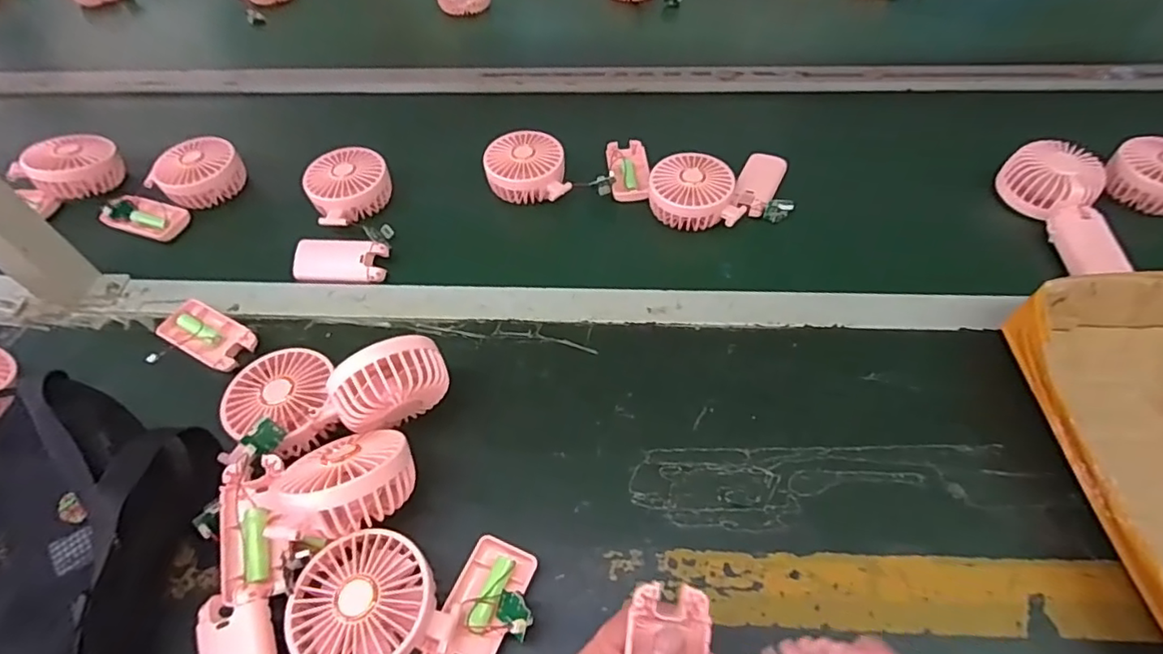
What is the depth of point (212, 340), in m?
0.53
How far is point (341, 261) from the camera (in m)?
0.58
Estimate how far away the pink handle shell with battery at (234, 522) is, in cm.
40.5
